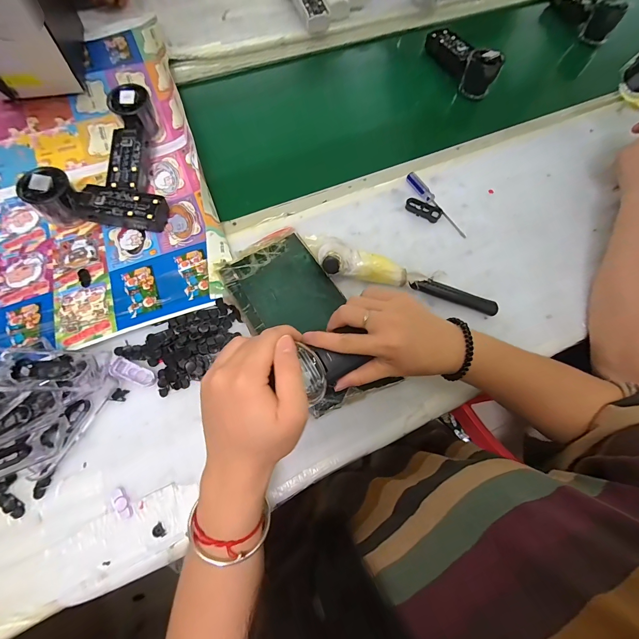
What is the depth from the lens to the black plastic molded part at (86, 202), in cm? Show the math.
Edges: (16, 184), (166, 224)
Physical size parallel to the image plane ≈ 20.1 cm
Size in pixels = √((166 - 16)² + (224 - 184)²) = 155 px
Focal length ≈ 310 px
Distance from the camera = focal length · physical size / size in pixels = 310 · 20.1 / 155 = 40.2 cm
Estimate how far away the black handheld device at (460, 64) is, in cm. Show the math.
Edges: (424, 44), (498, 76)
Physical size parallel to the image plane ≈ 14.0 cm
Size in pixels = √((498 - 424)² + (76 - 44)²) = 81 px
Distance from the camera = focal length · physical size / size in pixels = 310 · 14.0 / 81 = 53.6 cm
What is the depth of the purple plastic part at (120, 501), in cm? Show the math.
Edges: (116, 488), (126, 518)
Physical size parallel to the image plane ≈ 3.0 cm
Size in pixels = √((126 - 116)² + (518 - 488)²) = 32 px
Distance from the camera = focal length · physical size / size in pixels = 310 · 3.0 / 32 = 29.1 cm
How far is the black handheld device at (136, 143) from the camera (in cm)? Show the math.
Edges: (133, 83), (132, 190)
Physical size parallel to the image plane ≈ 14.8 cm
Size in pixels = √((133 - 132)² + (190 - 83)²) = 107 px
Distance from the camera = focal length · physical size / size in pixels = 310 · 14.8 / 107 = 42.9 cm
